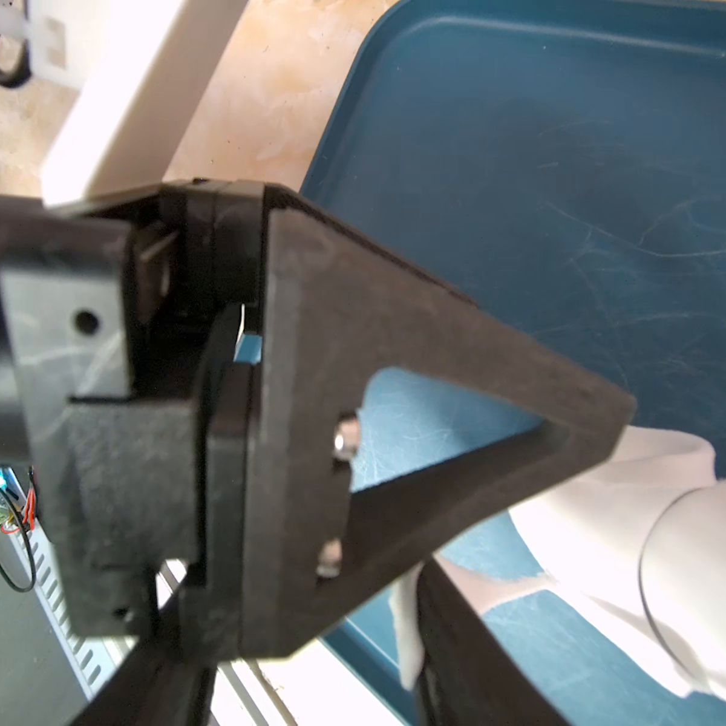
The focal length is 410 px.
<question>fingertips—the blue tray seen at <625, 164> distance? Give it in inches. Answer in JSON.</question>
<answer>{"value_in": 6.9}</answer>
